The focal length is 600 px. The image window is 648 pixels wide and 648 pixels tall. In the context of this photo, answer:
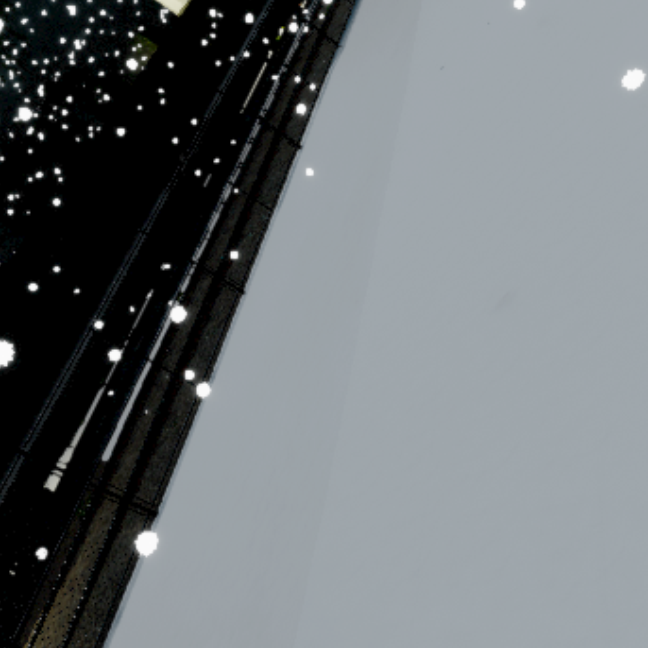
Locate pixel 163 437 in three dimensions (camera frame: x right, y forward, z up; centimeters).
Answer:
(-277, 1028, -187)

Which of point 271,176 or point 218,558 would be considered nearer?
point 218,558

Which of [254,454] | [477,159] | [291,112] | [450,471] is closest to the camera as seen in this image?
[450,471]

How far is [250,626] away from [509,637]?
3.43 m

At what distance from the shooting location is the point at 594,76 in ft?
16.7

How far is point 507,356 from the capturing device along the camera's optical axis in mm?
4335

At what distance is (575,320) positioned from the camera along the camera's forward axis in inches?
157

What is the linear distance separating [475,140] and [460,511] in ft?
12.6

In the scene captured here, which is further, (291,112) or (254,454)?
(291,112)

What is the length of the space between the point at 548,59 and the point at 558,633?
4920 millimetres

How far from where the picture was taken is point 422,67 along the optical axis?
28.8 ft

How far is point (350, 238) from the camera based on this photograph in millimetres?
8963

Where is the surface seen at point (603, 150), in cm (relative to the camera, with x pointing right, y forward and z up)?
(201, 453, 129)

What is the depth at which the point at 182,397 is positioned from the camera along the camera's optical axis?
10611 millimetres

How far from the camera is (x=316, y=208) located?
1031 centimetres

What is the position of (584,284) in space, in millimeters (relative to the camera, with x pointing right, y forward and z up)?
(1647, 4082, 283)

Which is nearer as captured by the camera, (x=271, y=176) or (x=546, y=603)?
(x=546, y=603)

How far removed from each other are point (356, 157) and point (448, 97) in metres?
3.05

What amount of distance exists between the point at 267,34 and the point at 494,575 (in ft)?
73.8

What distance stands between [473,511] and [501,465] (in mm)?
324

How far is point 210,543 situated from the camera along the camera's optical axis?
7.32 metres

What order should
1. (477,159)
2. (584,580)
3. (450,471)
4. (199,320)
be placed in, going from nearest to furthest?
(584,580), (450,471), (477,159), (199,320)

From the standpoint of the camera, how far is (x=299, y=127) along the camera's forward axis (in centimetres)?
1417
